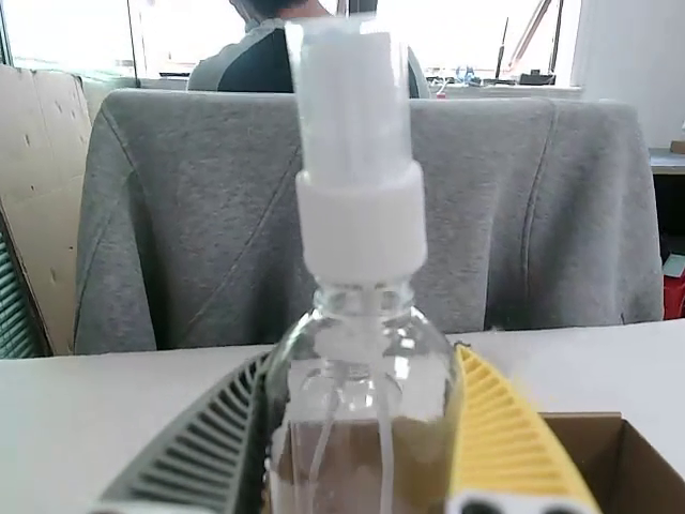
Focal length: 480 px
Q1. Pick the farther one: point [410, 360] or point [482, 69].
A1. Point [482, 69]

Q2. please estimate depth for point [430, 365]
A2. 100 mm

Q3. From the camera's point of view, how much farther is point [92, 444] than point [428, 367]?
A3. 176 mm

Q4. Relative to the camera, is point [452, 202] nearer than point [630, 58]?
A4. Yes

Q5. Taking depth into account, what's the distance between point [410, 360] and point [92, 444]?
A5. 252 mm

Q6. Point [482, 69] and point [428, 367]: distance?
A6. 2228 mm

